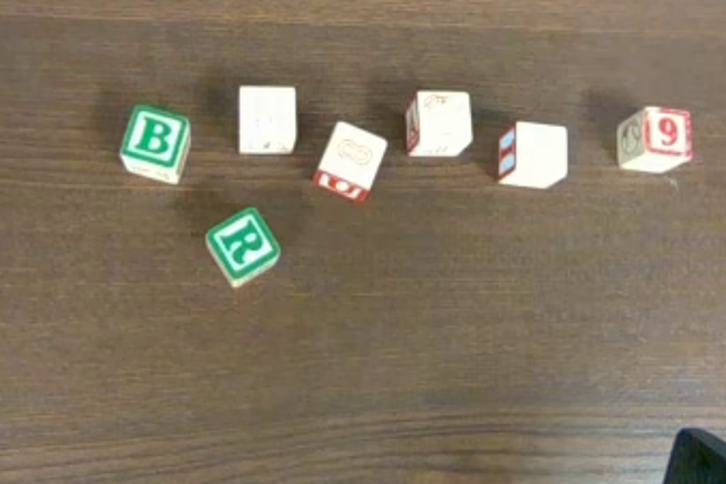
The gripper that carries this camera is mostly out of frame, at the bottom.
Euclidean distance to the plain pretzel-printed block at (658, 129) from fingertips = 38.7 centimeters
